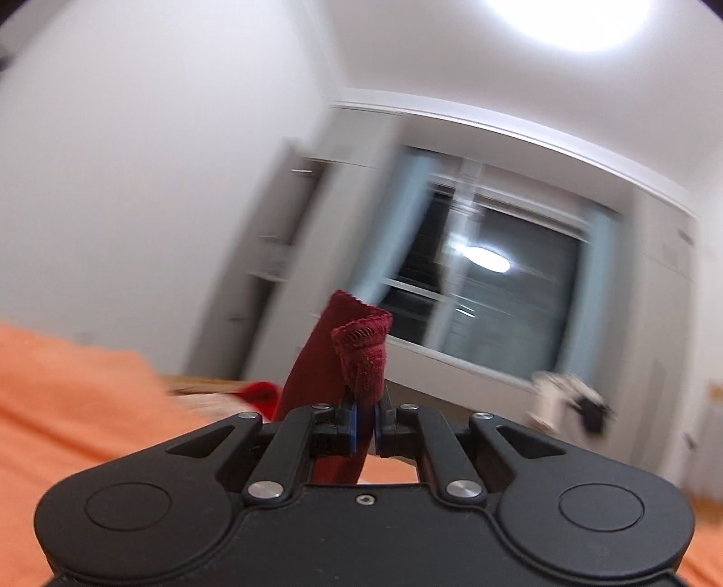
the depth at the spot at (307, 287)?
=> 2.02 m.
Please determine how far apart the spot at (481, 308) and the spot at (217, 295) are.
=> 1.97 m.
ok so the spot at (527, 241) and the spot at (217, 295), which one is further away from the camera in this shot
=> The spot at (527, 241).
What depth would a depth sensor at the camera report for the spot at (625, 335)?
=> 1.63 m.
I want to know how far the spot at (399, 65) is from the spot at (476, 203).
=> 1.31 m.
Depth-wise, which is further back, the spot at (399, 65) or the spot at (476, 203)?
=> The spot at (476, 203).
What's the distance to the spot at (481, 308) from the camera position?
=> 2.62 m.
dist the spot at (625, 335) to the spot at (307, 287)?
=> 2.00 m.
